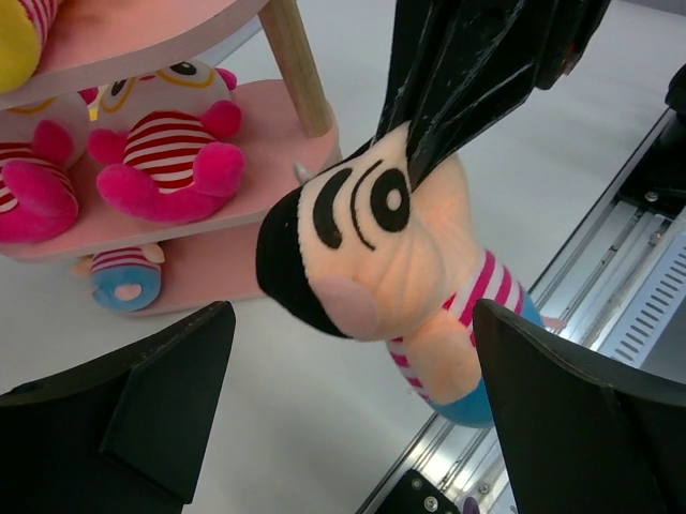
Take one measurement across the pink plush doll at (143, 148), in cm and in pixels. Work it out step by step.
Real span ≈ 12.0 cm
Edge pixels: (94, 156), (234, 134)
Span in pixels = √((234 − 94)² + (156 − 134)²) = 142 px
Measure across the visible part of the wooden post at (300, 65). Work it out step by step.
Real span ≈ 2.8 cm
Edge pixels: (281, 72), (313, 61)
Span in pixels = √((313 − 281)² + (72 − 61)²) = 34 px
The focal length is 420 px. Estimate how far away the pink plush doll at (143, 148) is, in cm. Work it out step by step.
Distance from the camera = focal length × real span ÷ span in pixels = 420 × 12.0 ÷ 142 = 35.5 cm
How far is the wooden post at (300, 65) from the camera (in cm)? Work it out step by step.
Distance from the camera = focal length × real span ÷ span in pixels = 420 × 2.8 ÷ 34 = 34.6 cm
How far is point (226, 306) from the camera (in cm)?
14.5
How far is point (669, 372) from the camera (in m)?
0.423
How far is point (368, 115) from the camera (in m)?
0.672
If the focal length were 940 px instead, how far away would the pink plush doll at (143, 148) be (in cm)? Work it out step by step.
Distance from the camera = focal length × real span ÷ span in pixels = 940 × 12.0 ÷ 142 = 79.4 cm
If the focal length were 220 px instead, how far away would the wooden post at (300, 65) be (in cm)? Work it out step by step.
Distance from the camera = focal length × real span ÷ span in pixels = 220 × 2.8 ÷ 34 = 18.1 cm
